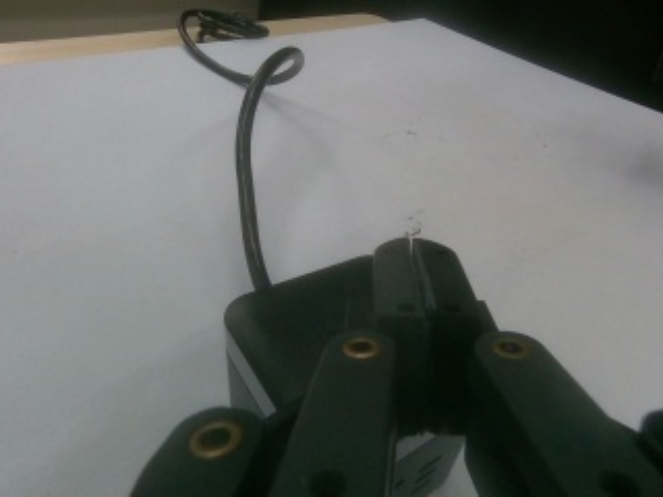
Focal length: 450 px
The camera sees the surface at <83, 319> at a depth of 19.1cm.
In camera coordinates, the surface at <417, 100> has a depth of 41.8cm.
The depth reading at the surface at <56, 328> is 18.7cm.
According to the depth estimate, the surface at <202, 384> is 17.5cm from the camera.
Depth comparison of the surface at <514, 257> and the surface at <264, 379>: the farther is the surface at <514, 257>.
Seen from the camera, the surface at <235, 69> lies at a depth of 40.8cm.
